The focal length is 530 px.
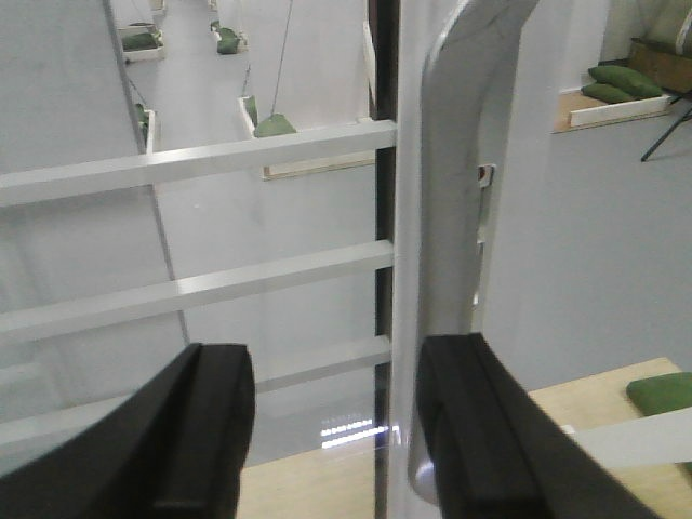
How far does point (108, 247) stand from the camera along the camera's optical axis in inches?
11.12

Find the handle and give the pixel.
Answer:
(455, 216)

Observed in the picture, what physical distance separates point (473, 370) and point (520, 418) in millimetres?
14

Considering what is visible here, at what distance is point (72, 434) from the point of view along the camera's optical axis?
0.965 ft

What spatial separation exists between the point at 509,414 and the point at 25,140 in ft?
0.851

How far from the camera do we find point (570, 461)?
0.252 feet

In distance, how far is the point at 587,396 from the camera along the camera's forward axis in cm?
109.3

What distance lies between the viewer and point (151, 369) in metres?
0.266

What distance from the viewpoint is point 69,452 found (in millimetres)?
78

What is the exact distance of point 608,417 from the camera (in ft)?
3.497

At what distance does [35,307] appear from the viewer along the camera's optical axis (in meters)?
0.303

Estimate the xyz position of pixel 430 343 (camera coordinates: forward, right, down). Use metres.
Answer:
(0.111, 0.019, 0.022)

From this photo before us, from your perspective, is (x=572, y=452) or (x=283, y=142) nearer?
(x=572, y=452)

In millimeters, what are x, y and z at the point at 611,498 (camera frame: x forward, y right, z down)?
(69, 35, 33)

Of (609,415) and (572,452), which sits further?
(609,415)

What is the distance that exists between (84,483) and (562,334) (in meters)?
1.322

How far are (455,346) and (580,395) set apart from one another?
1.130m

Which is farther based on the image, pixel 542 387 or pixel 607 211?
pixel 607 211
